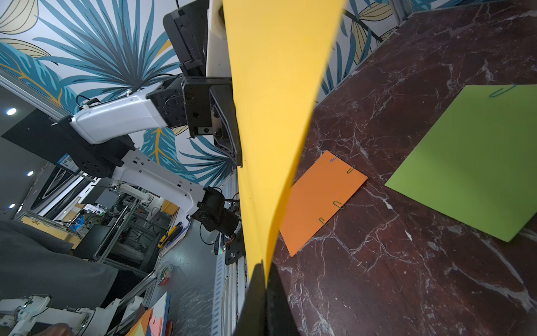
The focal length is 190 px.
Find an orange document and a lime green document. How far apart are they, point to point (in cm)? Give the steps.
Orange document: at (317, 200), depth: about 41.9 cm
Lime green document: at (470, 162), depth: about 26.3 cm
Offset in the image plane: about 18.7 cm
Depth offset = 41.9 - 26.3 = 15.6 cm
Distance = sqrt(offset in the image plane^2 + depth offset^2) = sqrt(18.7^2 + 15.6^2) = 24.4 cm
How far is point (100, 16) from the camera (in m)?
0.53
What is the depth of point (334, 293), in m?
0.29
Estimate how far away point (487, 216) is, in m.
0.22
